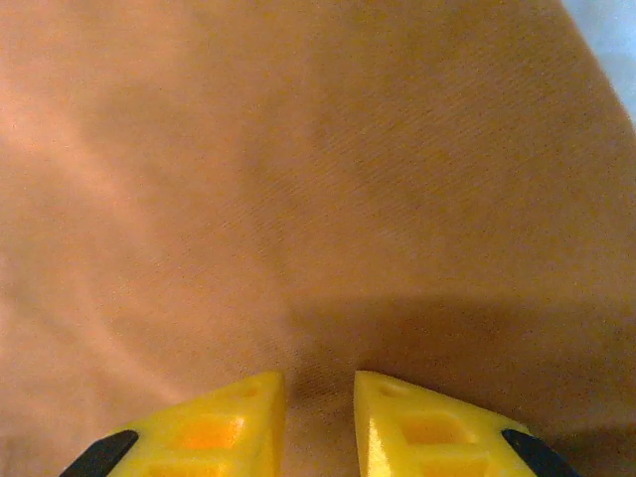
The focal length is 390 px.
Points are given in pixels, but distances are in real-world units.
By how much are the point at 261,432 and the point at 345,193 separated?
4.8cm

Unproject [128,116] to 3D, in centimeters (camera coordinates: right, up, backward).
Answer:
(-4.6, 3.1, -9.4)

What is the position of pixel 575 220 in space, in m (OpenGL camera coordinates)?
(0.046, 0.004, -0.069)

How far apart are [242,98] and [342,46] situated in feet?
0.078

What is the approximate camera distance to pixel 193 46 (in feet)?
0.275

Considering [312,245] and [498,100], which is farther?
[312,245]

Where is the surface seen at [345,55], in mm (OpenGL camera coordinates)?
(5, 36, -74)

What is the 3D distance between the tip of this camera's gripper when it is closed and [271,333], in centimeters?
1.9

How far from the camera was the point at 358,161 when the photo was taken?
0.080 m

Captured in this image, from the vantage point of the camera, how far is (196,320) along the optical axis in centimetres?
10.7

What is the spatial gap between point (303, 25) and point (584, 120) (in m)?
0.053

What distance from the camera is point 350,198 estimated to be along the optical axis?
8.2 centimetres

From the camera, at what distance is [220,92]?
0.085 m

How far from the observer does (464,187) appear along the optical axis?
7.4cm

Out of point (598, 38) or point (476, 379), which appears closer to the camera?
point (598, 38)

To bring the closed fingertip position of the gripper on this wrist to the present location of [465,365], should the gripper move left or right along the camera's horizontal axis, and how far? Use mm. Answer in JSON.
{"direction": "right", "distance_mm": 32}

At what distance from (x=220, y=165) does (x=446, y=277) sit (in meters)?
0.056

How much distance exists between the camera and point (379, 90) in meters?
0.074

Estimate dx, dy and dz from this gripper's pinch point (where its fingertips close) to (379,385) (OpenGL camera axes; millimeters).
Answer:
(12, 6, 12)

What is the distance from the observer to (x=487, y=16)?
65mm

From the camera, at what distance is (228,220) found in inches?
3.69

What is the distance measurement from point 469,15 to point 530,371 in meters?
0.069

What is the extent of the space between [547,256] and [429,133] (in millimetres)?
32

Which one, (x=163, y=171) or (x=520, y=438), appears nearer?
(x=520, y=438)
